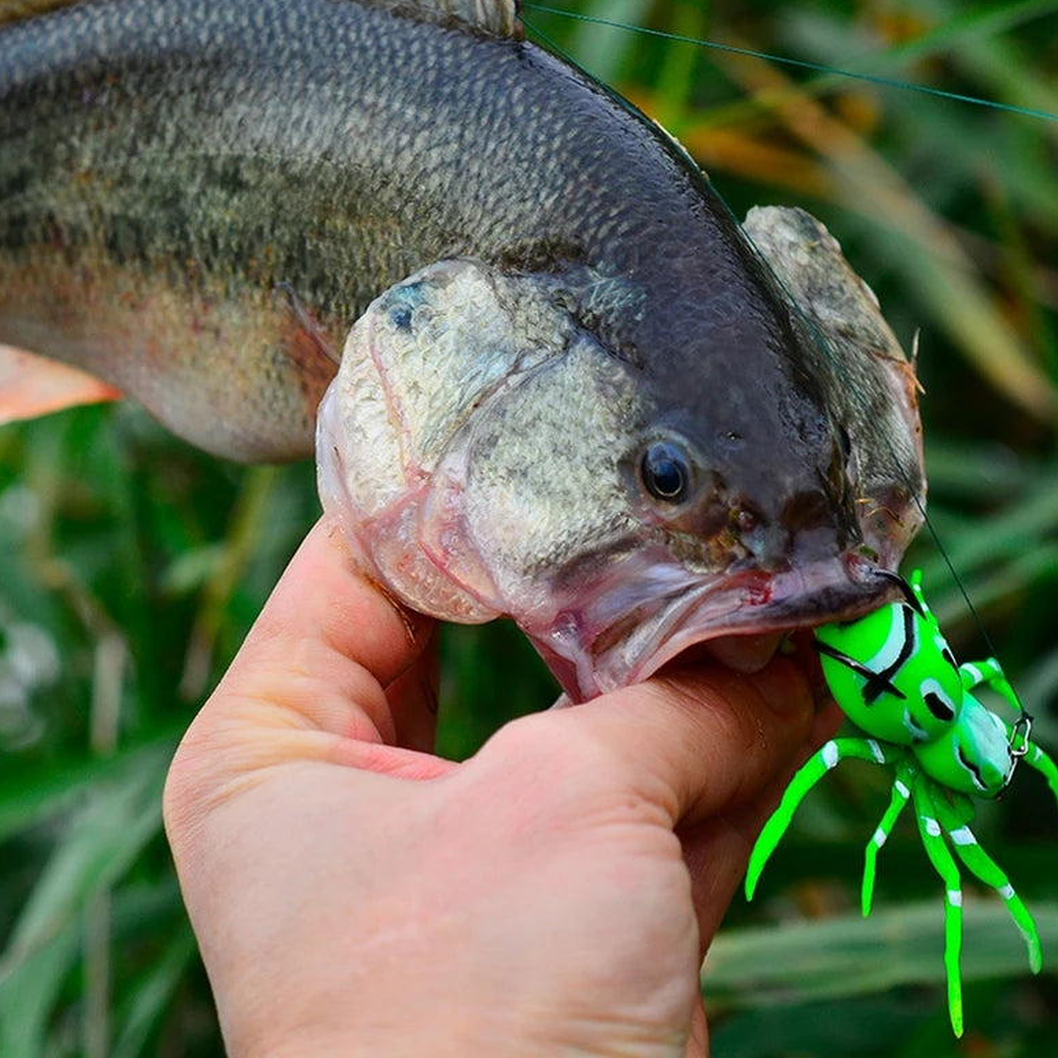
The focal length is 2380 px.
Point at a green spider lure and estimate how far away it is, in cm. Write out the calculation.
Pixel: (922, 755)
Endpoints: (898, 578), (964, 1027)
Size in the image = √((964 − 898)² + (1027 − 578)²) = 454 px
True size ≈ 8.0 cm
Distance from the camera = focal length × true size ÷ size in the image = 2380 × 8.0 ÷ 454 = 41.9 cm
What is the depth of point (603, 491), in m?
0.44
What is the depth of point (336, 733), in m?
0.44
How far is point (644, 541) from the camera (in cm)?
43.1
